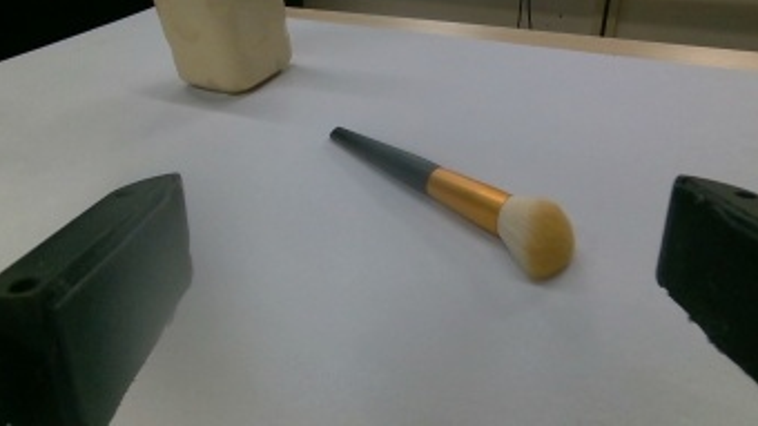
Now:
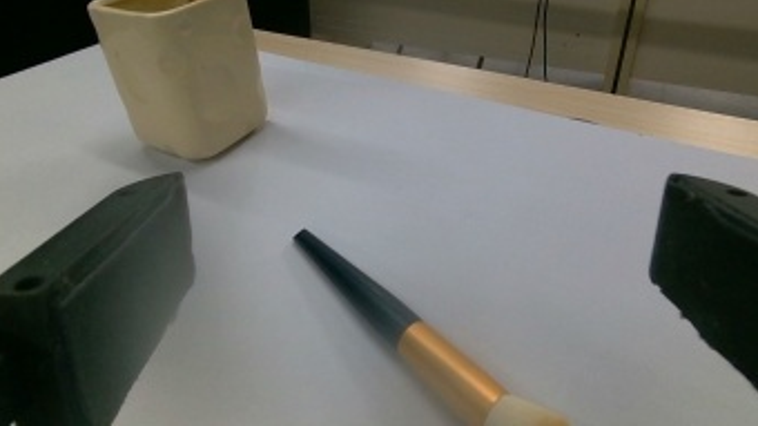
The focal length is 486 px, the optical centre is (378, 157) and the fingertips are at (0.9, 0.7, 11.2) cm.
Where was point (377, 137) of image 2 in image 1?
[392, 68]
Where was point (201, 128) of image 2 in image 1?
[241, 61]
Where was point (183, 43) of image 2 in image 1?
out of view
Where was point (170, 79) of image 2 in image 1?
[215, 15]
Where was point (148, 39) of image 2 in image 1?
out of view
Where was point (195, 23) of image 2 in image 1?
out of view
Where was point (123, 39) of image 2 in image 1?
out of view
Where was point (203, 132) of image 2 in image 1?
[243, 65]
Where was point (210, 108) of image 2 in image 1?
[248, 43]
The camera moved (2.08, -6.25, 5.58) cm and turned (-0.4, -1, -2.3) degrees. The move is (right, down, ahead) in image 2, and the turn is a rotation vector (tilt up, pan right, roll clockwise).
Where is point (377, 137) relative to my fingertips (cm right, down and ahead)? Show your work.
In image 1: (392, 68)
Lens distortion: small
Without the rotation = (392, 68) rotated by (0.4, 1, 2.3) degrees = (404, 65)
Shift in y = 65 - 137 = -72 px
Pixels from centre = 65 - 157 = -92 px
Depth = (focal length * move down - pixels from centre * move ahead) / shift = (486 * (-6.25) - (-92) * 5.58) / (-72) = (-3037.5 - (-513.36)) / (-72) = -2524.14 / (-72) = 35.1 cm
Right of the camera = (x - centre x) * depth / focal length = (377 - 378) * 35.1 / 486 = -0.1 cm
Down from the camera = (y - centre y) * depth / focal length = (137 - 157) * 35.1 / 486 = -1.4 cm
From the fingertips = (right, down, depth) - fingertips = (-0.1, -1.4, 35.1) - (0.9, 0.7, 11.2) = (-1.0, -2.1, 23.9) cm
Would the fingertips close on that exact spot? no
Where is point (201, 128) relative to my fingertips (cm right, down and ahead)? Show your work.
In image 1: (241, 61)
Lens distortion: small
Without the rotation = (241, 61) rotated by (0.4, 1, 2.3) degrees = (254, 53)
Shift in y = 53 - 128 = -75 px
Pixels from centre = 53 - 157 = -104 px
Depth = (focal length * move down - pixels from centre * move ahead) / shift = (486 * (-6.25) - (-104) * 5.58) / (-75) = (-3037.5 - (-580.32)) / (-75) = -2457.18 / (-75) = 32.8 cm
Right of the camera = (x - centre x) * depth / focal length = (201 - 378) * 32.8 / 486 = -11.9 cm
Down from the camera = (y - centre y) * depth / focal length = (128 - 157) * 32.8 / 486 = -2.0 cm
From the fingertips = (right, down, depth) - fingertips = (-11.9, -2.0, 32.8) - (0.9, 0.7, 11.2) = (-12.8, -2.7, 21.6) cm
Would the fingertips close on that exact spot? no
